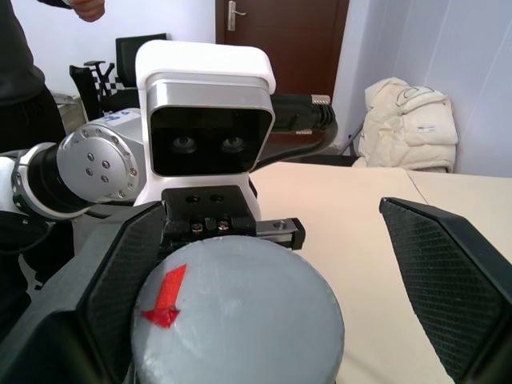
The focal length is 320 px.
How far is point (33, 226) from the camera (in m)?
0.279
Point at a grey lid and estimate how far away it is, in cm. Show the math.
Location: (258, 320)
Edge pixels: (134, 309), (339, 309)
Apparent size = 339 - 134 = 205 px
Real size: about 4.9 cm
Depth = focal length * real size / apparent size = 320 * 4.9 / 205 = 7.6 cm
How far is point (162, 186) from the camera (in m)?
0.143
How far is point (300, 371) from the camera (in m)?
0.065
